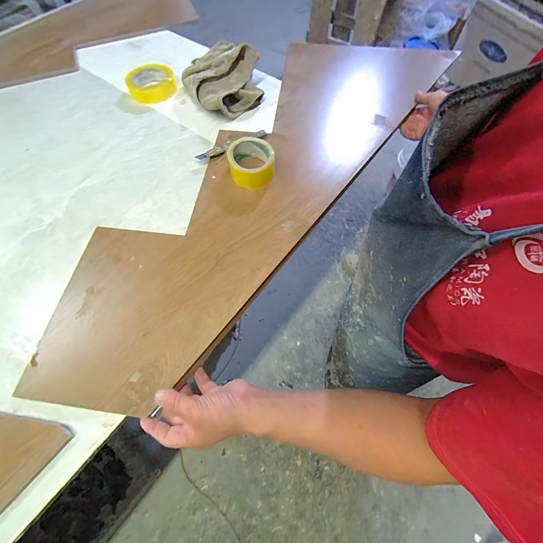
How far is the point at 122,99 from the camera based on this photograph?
67.4cm

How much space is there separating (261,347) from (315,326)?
289 millimetres

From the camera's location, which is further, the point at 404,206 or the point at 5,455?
the point at 5,455

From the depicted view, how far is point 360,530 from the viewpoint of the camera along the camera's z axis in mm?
946

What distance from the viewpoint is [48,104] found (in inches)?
26.08

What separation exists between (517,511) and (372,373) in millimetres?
337

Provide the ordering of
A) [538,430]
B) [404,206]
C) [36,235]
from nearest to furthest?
[538,430] < [404,206] < [36,235]

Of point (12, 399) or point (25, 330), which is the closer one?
point (12, 399)

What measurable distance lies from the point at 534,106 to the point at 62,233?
68.3 cm

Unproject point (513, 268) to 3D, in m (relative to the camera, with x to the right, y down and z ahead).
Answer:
(0.168, -0.002, 0.177)

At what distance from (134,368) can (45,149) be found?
0.567m

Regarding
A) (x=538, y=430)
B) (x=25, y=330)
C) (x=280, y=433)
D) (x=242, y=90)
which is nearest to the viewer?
(x=538, y=430)

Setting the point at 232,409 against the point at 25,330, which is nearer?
the point at 232,409

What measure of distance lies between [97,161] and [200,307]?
1.441ft

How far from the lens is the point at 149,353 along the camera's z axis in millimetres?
379

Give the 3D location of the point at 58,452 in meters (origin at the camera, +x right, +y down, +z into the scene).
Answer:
(-0.279, 0.237, 0.333)

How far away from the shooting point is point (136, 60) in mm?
829

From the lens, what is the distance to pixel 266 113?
2.150 ft

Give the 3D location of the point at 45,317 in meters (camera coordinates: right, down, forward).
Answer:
(-0.369, 0.076, 0.415)

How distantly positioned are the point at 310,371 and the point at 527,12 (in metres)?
2.466

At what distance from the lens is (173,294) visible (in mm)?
421

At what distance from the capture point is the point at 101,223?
1.635 ft

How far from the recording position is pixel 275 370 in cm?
119.5
